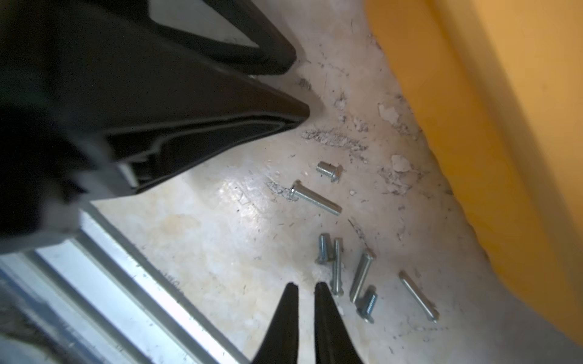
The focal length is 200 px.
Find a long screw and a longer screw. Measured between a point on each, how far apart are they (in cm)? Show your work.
Long screw: at (414, 290), depth ≈ 12.9 cm
Longer screw: at (369, 257), depth ≈ 12.4 cm
Offset in the image plane ≈ 3.7 cm
Depth offset = 12.9 − 12.4 = 0.5 cm
Straight-line distance = √(offset in the image plane² + depth offset²) = √(3.7² + 0.5²) = 3.7 cm
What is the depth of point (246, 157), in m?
0.123
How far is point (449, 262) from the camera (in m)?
0.129
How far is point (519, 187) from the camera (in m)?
0.070
